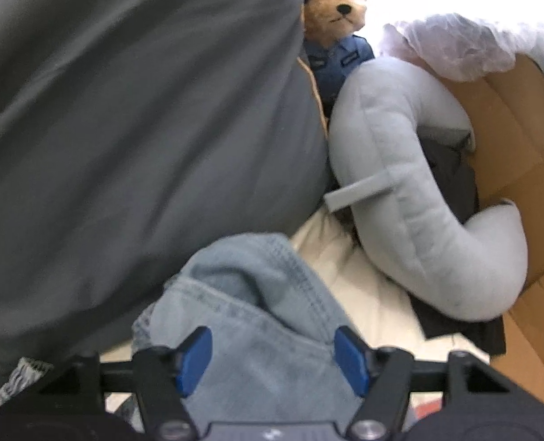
Which is farther out, the surface at column 521, row 77 or the surface at column 9, row 148? Answer: The surface at column 521, row 77.
Which is farther out, the cream printed sheet at column 364, row 293 or the large grey duvet at column 98, row 120? Answer: The cream printed sheet.
Which is farther out, the surface at column 98, row 227 or the grey U-shaped neck pillow at column 400, row 191? Answer: The grey U-shaped neck pillow at column 400, row 191.
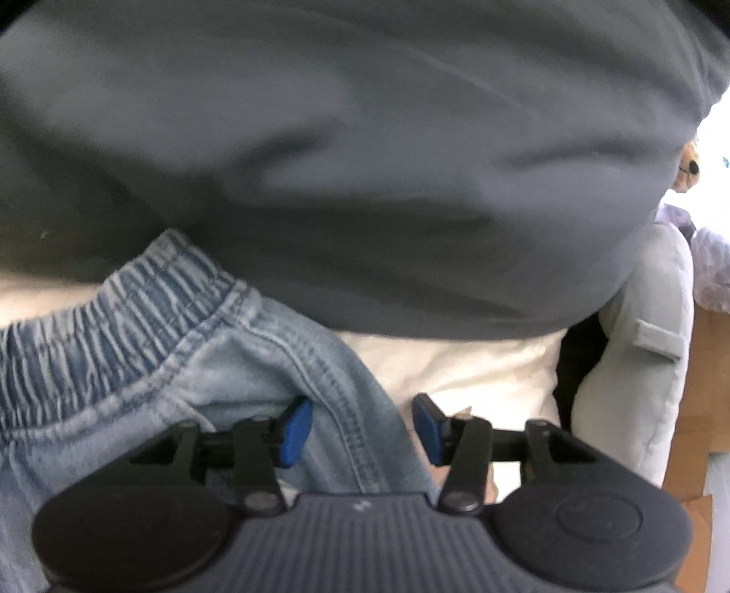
Which is farther out, the surface at column 538, row 516 or the surface at column 202, row 365? Answer: The surface at column 202, row 365.
Which is farther out, the surface at column 387, row 408 or the surface at column 344, row 523? Answer: The surface at column 387, row 408.
Which is farther out, the surface at column 199, row 507 or the surface at column 250, row 464? Answer: The surface at column 250, row 464.
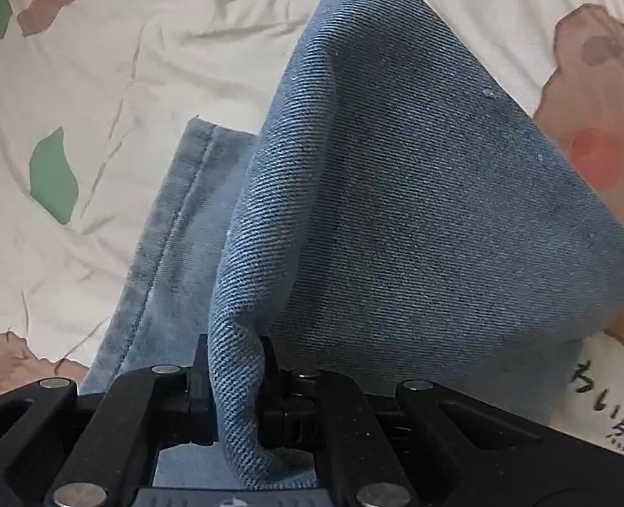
Which is farther out, the surface at column 187, row 420 or the surface at column 448, row 16? Answer: The surface at column 448, row 16.
Which is farther out, the surface at column 218, row 501 or the surface at column 103, row 260? Answer: The surface at column 103, row 260.
Which is farther out, the surface at column 512, row 53 or the surface at column 173, row 50? Answer: The surface at column 173, row 50.
